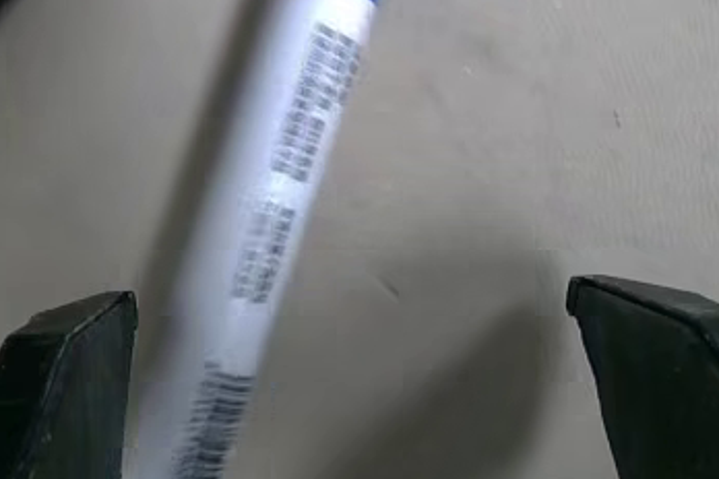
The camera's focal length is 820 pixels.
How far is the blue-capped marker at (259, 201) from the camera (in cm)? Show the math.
Actual size ~ 1.4 cm
Edge pixels: (206, 184), (306, 216)
Apparent size = sqrt((306 - 206)**2 + (216 - 184)**2) = 105 px
Depth = focal length * actual size / apparent size = 820 * 1.4 / 105 = 10.9 cm
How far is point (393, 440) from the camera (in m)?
0.11
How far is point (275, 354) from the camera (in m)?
0.11
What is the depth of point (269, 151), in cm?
10.8
